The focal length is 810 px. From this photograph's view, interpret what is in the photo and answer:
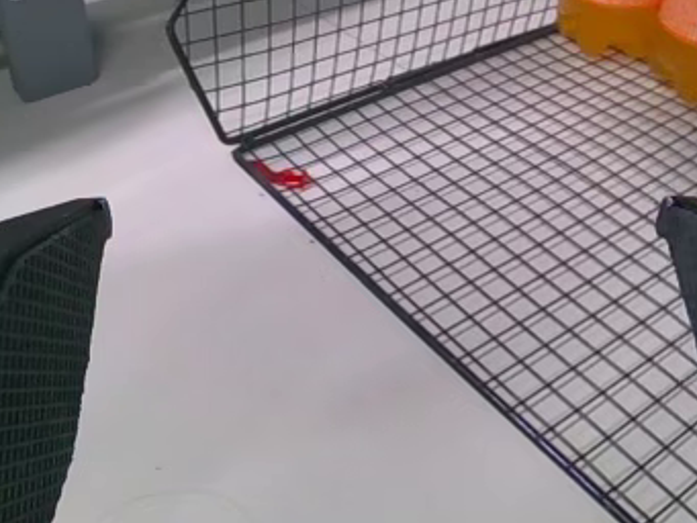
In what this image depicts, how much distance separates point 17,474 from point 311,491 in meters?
0.18

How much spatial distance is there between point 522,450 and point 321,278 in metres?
0.10

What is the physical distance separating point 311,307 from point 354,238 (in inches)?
1.66

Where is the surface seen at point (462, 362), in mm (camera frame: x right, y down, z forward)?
(39, 34, 282)

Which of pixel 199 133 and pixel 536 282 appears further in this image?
pixel 199 133

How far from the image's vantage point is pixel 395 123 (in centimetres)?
39.1

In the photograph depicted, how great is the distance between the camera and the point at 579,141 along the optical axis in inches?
15.05

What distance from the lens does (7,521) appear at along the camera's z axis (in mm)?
70

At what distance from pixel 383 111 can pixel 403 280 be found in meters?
0.12

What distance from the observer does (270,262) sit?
1.033 feet

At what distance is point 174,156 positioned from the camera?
36.6cm

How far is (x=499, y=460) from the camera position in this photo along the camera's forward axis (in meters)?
0.26

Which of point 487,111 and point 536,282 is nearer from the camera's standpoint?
point 536,282

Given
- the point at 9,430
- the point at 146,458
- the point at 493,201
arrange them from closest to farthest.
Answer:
the point at 9,430 → the point at 146,458 → the point at 493,201

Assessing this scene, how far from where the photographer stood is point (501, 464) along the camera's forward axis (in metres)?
0.25

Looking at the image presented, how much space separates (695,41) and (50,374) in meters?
0.38

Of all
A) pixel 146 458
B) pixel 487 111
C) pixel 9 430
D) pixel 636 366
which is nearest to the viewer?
pixel 9 430

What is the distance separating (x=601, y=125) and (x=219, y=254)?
199mm

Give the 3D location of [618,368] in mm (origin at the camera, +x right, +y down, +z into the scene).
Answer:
(92, 36, 283)

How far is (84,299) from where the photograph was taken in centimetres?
9.3

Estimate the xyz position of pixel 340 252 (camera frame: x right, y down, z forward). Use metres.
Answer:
(-0.003, -0.004, 0.320)

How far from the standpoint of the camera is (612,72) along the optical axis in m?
0.43

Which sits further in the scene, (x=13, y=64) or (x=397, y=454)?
(x=13, y=64)
